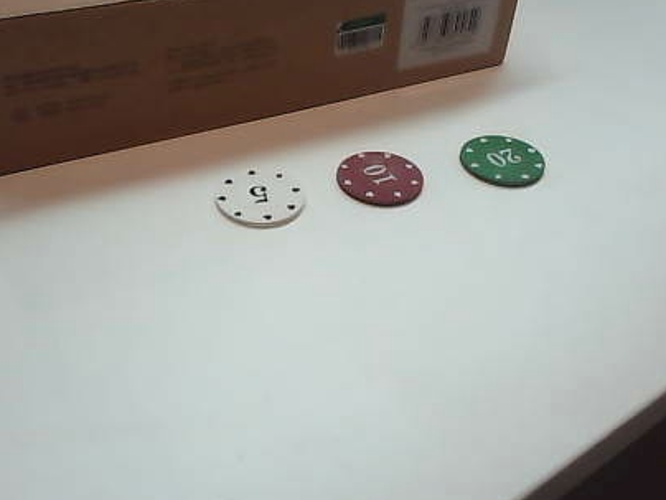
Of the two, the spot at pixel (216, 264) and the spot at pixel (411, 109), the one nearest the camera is the spot at pixel (216, 264).
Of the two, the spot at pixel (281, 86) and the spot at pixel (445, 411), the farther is the spot at pixel (281, 86).
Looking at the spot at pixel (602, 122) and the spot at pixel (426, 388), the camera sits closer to the spot at pixel (426, 388).
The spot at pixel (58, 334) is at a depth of 10 inches.
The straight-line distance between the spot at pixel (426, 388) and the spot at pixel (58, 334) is 5 inches.
